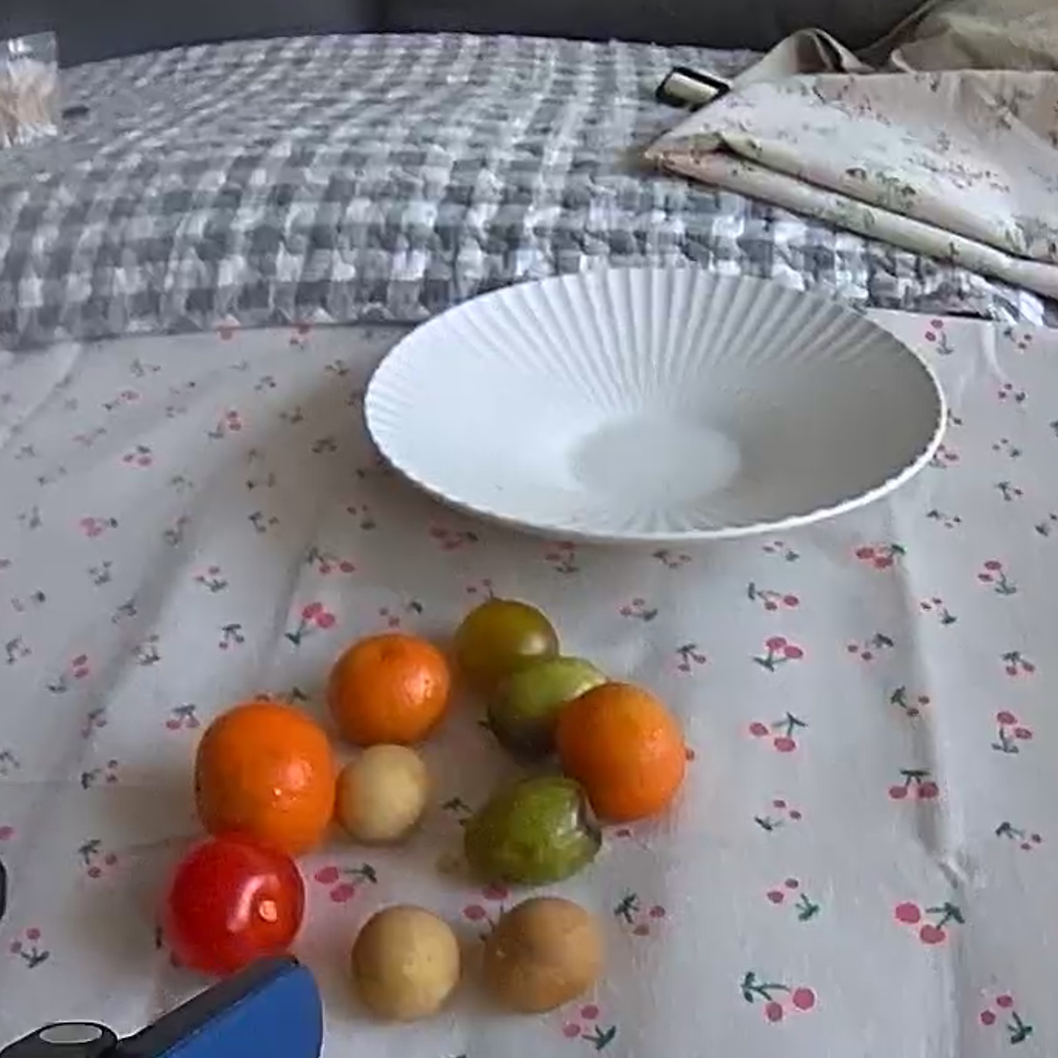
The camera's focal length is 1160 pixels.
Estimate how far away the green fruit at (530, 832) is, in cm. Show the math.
Real size ≈ 3.3 cm
Edge pixels: (467, 854), (590, 813)
Size in pixels = √((590 − 467)² + (854 − 813)²) = 130 px
Distance from the camera = focal length × real size ÷ size in pixels = 1160 × 3.3 ÷ 130 = 29.4 cm
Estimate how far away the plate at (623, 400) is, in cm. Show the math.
Real size ≈ 21.6 cm
Edge pixels: (365, 404), (944, 404)
Size in pixels = 944 − 365 = 579 px
Distance from the camera = focal length × real size ÷ size in pixels = 1160 × 21.6 ÷ 579 = 43.3 cm
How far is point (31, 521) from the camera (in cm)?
41.8
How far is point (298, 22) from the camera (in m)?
0.892
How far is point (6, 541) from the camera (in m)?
0.409
